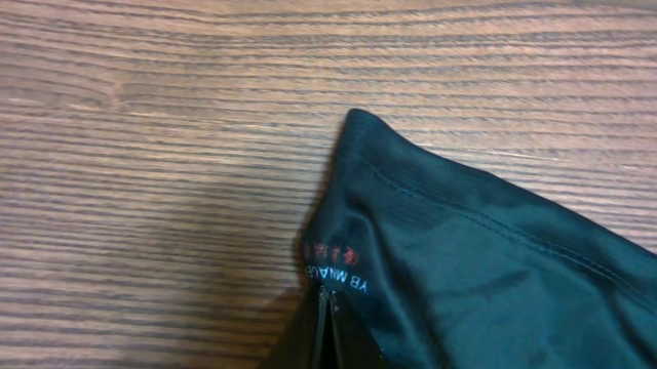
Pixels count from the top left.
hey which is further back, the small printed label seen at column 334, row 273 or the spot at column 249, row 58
The spot at column 249, row 58
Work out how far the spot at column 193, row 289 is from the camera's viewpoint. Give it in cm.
10.8 cm
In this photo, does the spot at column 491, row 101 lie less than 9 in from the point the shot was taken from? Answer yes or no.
Yes
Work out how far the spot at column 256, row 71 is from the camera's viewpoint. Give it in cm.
13.3 cm
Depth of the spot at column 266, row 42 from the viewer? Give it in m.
0.138 m
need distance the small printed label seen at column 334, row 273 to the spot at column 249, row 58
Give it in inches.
3.6 in
